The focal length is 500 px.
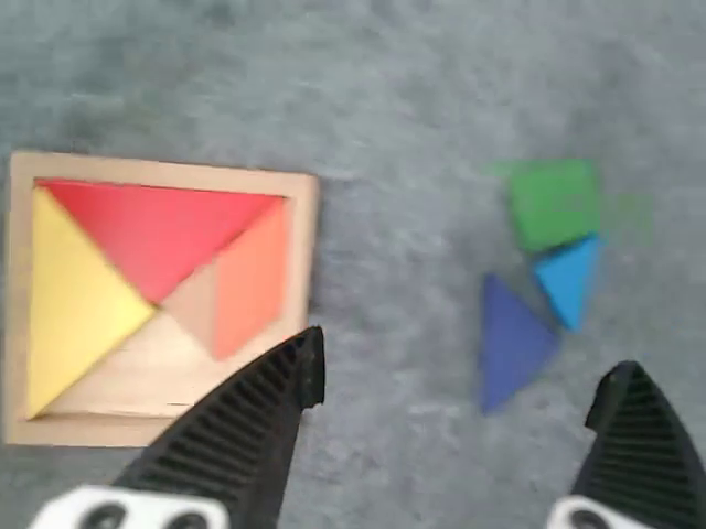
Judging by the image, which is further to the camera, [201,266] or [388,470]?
[388,470]

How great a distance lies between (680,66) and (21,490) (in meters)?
0.350

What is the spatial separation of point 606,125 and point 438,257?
0.095m

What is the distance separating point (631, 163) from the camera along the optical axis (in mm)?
226

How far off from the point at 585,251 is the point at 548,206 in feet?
0.085

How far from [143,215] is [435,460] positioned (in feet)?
0.557

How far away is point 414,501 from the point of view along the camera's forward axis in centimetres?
23.7

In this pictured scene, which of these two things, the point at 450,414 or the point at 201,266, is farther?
the point at 450,414

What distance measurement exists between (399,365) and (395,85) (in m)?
0.124

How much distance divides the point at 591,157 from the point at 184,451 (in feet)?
0.682

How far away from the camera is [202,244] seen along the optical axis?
20.6 cm

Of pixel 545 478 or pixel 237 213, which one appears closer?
pixel 237 213

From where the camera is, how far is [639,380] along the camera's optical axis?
0.106 m

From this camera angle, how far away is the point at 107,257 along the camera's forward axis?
20.3cm

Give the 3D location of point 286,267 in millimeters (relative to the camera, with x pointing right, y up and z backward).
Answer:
(-33, -1, -210)

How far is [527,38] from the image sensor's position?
0.215 metres

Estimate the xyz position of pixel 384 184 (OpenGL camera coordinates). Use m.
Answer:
(0.009, 0.035, -0.218)

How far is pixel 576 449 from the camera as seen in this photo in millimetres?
241

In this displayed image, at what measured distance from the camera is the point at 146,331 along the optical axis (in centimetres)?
21.5

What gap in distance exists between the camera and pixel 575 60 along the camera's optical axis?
21.8cm

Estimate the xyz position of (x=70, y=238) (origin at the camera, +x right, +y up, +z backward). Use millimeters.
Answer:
(-118, 11, -201)
